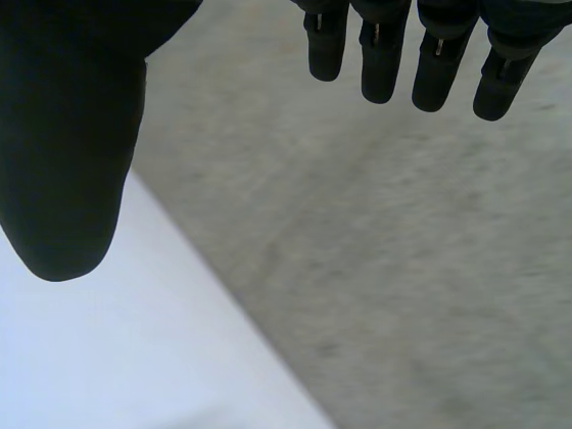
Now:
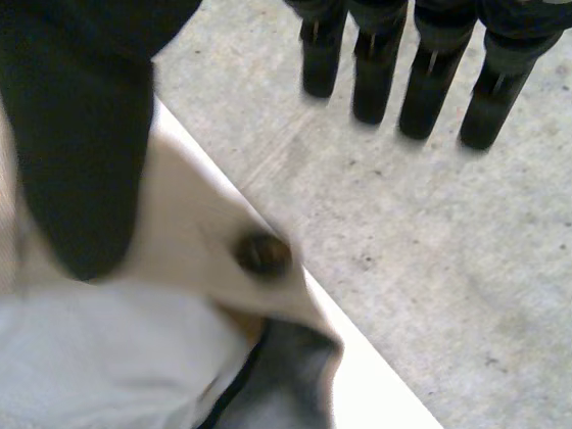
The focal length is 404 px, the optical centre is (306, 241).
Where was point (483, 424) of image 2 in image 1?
out of view
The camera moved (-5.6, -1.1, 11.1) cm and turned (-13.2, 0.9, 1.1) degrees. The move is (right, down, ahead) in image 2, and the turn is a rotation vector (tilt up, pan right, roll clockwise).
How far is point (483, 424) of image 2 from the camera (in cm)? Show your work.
Match in image 1: out of view, so can't triangulate
Depth by eye ~ 51.1 cm
